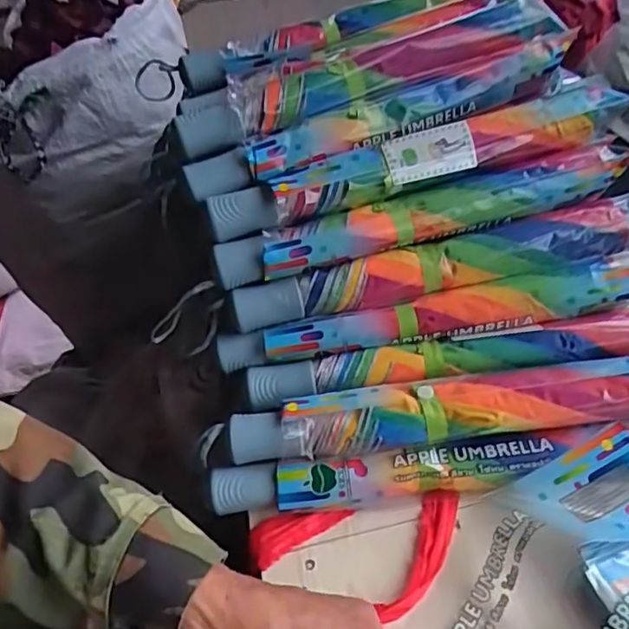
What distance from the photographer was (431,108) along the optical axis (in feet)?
1.66

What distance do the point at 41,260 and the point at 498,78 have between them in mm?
794

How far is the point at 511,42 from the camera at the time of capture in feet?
1.76

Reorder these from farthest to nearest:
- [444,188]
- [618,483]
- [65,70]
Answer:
[65,70] > [444,188] > [618,483]

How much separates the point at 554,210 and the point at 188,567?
1.305 ft

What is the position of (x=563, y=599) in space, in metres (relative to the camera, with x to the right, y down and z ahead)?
(0.169, 0.194, 0.394)

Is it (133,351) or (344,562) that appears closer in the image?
(344,562)

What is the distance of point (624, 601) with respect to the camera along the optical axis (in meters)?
0.37

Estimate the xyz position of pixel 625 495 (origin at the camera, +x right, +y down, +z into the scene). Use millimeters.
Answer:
(225, 131, 421)

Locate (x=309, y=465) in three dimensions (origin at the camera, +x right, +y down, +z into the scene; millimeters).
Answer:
(-4, 115, 442)

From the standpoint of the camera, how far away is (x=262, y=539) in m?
0.44

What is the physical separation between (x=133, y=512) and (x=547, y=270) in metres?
0.37

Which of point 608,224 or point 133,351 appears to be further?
point 133,351

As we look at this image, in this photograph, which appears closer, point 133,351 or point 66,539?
point 66,539

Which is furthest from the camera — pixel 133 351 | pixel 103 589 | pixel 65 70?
pixel 133 351

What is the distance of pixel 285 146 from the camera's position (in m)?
0.48

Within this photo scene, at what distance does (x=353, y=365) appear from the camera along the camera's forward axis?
0.47 m

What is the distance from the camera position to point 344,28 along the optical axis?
0.62 m

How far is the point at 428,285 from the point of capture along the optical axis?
486 mm

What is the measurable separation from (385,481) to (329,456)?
46 millimetres

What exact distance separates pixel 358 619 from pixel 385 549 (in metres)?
0.11

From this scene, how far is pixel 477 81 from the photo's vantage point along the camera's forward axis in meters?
0.52
